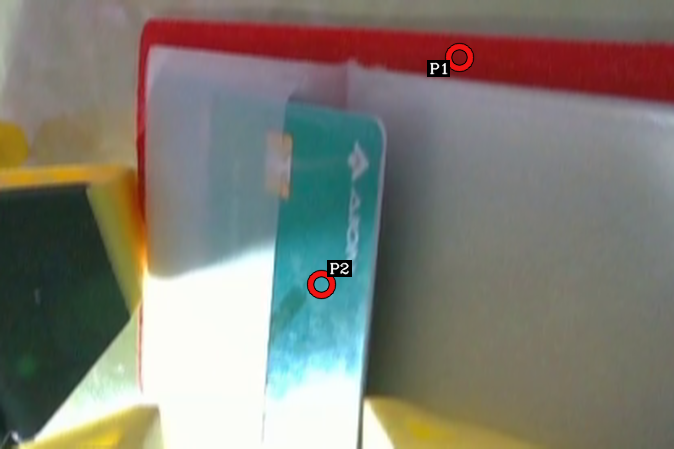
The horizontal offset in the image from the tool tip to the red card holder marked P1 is 2.8 cm right.
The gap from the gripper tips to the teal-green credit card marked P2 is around 2.5 cm.
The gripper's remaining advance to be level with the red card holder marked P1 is 2.2 cm.
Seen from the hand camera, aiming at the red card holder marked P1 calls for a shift up.
